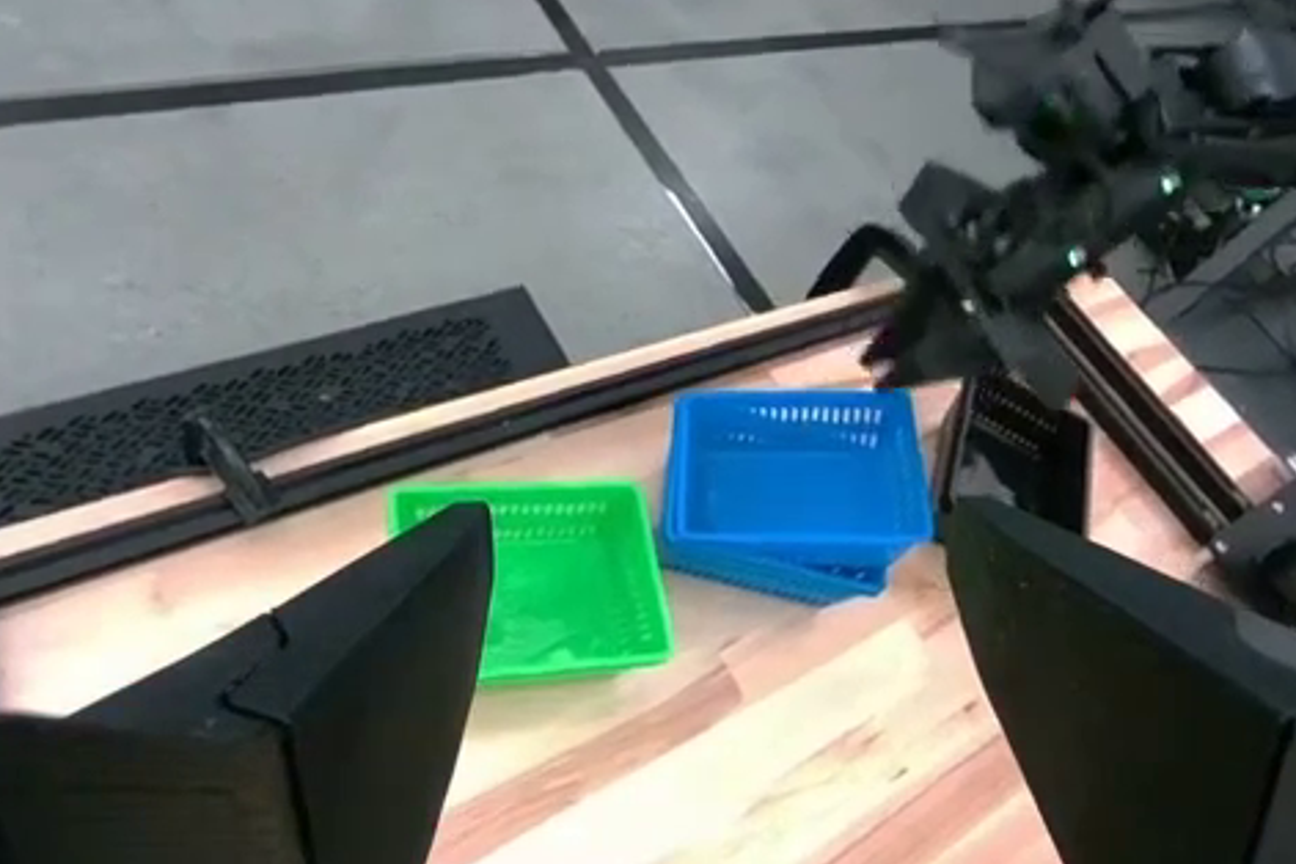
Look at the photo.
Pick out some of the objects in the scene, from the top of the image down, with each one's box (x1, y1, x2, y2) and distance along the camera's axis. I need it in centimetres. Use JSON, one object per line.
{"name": "blue plastic basket", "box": [663, 391, 933, 570], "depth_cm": 63.5}
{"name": "green plastic basket", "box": [388, 482, 674, 682], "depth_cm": 57.8}
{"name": "blue plastic basket", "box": [660, 545, 889, 605], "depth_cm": 58.8}

